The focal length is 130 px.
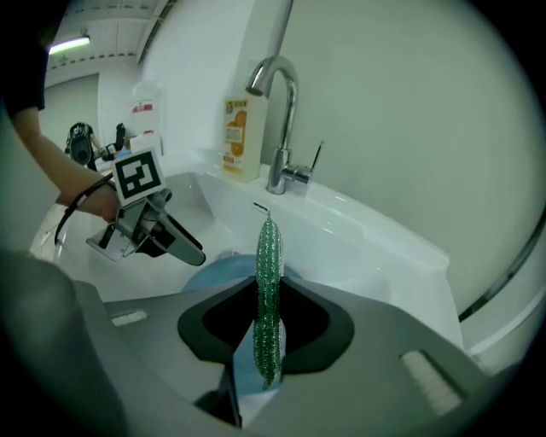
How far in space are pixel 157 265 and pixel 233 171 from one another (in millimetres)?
305

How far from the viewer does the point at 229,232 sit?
0.354 metres

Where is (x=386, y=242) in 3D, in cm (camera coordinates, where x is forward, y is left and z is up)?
(20.7, -22.6, -5.3)

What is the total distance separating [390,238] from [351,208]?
0.106 metres

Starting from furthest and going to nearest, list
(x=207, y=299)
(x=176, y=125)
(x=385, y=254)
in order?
(x=176, y=125), (x=385, y=254), (x=207, y=299)

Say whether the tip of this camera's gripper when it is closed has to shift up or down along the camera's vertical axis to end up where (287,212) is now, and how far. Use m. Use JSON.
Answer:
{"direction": "up", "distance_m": 0.060}

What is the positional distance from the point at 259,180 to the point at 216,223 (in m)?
0.182

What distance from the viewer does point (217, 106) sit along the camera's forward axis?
14.34 inches

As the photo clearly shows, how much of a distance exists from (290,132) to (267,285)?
0.267m

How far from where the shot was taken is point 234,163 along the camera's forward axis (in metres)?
0.302

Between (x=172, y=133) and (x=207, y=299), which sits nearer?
(x=207, y=299)

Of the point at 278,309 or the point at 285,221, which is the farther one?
the point at 285,221

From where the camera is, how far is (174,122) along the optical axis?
58.1 centimetres

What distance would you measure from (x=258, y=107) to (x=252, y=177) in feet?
0.565

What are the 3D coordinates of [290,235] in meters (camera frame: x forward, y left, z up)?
(0.268, -0.036, -0.041)

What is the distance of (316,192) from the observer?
29.8 centimetres

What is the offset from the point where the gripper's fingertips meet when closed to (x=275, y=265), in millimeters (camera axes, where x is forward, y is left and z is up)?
(1, -9, 11)

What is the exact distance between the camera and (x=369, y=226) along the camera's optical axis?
23.6cm

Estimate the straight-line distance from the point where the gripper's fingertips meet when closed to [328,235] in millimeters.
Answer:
165

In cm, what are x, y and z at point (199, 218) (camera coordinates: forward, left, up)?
(37.0, 23.1, -0.8)

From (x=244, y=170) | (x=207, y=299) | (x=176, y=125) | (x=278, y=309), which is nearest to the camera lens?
(x=207, y=299)

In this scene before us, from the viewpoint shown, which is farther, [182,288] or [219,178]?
[219,178]

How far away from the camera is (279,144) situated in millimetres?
253

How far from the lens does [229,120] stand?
9.93 inches

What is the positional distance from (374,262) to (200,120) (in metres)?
0.751

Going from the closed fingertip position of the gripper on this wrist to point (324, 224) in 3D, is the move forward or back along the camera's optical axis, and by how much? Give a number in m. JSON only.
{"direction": "forward", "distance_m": 0.131}

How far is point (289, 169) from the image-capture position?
0.872 feet
